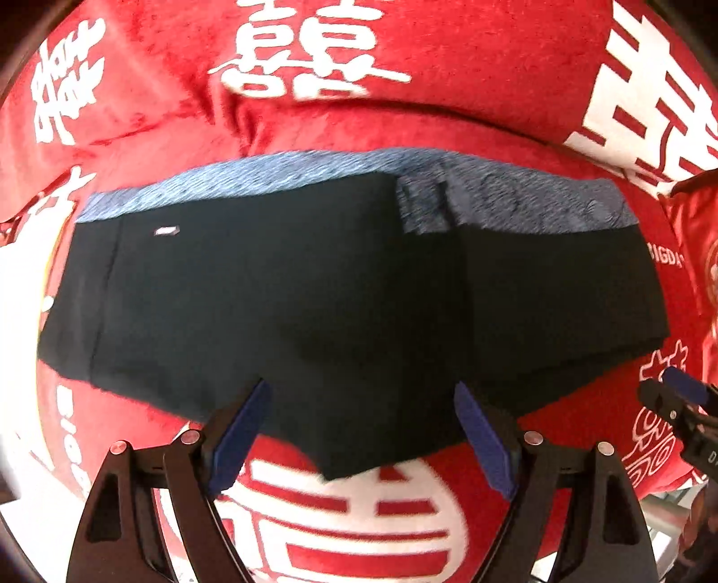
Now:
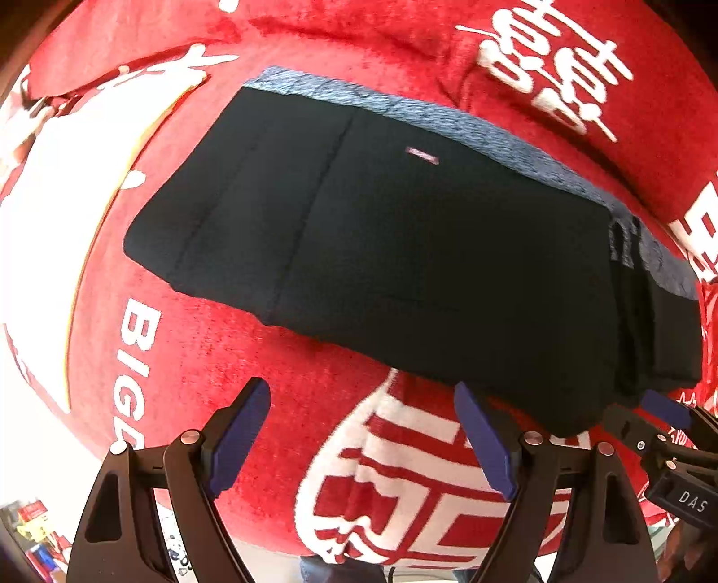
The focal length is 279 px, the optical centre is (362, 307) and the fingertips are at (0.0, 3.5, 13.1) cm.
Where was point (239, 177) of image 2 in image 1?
[76, 297]
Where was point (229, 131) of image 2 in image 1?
[72, 261]
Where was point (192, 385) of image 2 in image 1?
[95, 434]
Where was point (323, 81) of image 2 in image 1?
[109, 199]
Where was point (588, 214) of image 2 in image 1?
[351, 192]
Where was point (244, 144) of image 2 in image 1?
[78, 269]
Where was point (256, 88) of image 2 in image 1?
[80, 221]
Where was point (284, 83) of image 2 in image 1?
[89, 213]
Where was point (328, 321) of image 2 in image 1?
[125, 385]
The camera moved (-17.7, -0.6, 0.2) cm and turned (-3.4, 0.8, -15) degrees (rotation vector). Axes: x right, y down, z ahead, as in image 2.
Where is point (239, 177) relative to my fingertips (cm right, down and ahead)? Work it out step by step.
In image 1: (76, 297)
Lens distortion: too large to triangulate
Depth ≈ 14.2 cm
Right of the camera ≈ -7.4 cm
Down from the camera ≈ -7.8 cm
From the fingertips = (right, down, depth) - fingertips = (-7.4, -7.8, 14.2) - (0.0, 3.5, 13.1) = (-7.4, -11.3, 1.1) cm
Between the fingers? no
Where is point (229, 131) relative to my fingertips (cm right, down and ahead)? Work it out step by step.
In image 1: (72, 261)
Lens distortion: too large to triangulate
Depth ≈ 13.8 cm
Right of the camera ≈ -8.7 cm
Down from the camera ≈ -11.5 cm
From the fingertips = (right, down, depth) - fingertips = (-8.7, -11.5, 13.8) - (0.0, 3.5, 13.1) = (-8.7, -15.0, 0.7) cm
Between the fingers? no
